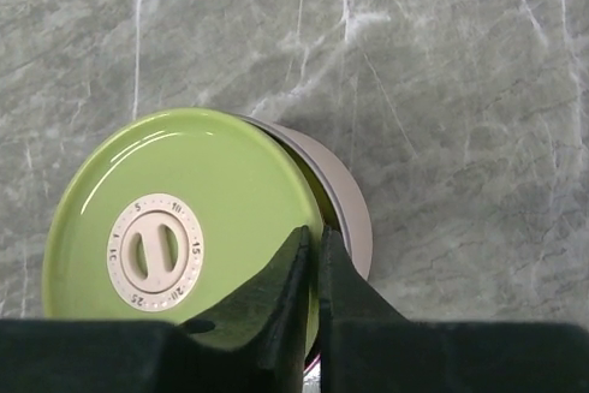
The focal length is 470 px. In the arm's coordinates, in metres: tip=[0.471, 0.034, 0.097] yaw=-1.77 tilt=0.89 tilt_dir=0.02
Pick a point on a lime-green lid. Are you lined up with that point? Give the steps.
Lime-green lid: at (185, 202)
Spot straight below the gripper: (353, 223)
Gap right in the picture ≈ -0.051 m
Gap up in the picture ≈ 0.010 m
Picture right, in the arm's axes = (cos(yaw), sin(yaw)) = (cos(-1.77), sin(-1.77)) = (-0.198, -0.980)
Picture up, in the arm's axes = (-sin(yaw), cos(yaw)) = (0.980, -0.198)
Move = gap right · picture right + gap up · picture up = -0.051 · (-0.198, -0.980) + 0.010 · (0.980, -0.198) = (0.020, 0.048) m
Target = tip + move = (0.471, 0.034) + (0.020, 0.048) = (0.491, 0.082) m
Length of the move = √(0.020² + 0.048²) = 0.052 m
Lined up (within 0.02 m)? 0.052 ≥ 0.02, so no
